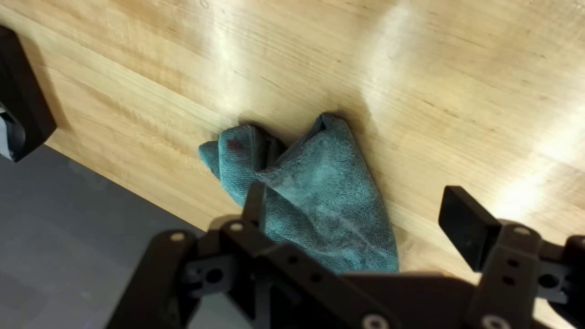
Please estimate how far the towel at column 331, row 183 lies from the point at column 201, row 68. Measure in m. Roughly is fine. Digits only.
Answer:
0.15
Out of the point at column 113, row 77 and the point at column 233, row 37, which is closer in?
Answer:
point at column 233, row 37
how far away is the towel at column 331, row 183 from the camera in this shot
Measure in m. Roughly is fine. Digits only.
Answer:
0.28
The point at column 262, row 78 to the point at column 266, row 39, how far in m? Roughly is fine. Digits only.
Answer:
0.03
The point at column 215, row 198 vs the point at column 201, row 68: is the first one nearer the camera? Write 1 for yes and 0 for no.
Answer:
0
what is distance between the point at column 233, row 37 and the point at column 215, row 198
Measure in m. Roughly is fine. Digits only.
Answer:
0.22
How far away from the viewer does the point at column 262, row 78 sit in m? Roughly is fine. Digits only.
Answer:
0.27
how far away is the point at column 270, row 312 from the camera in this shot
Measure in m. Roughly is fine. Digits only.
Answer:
0.10
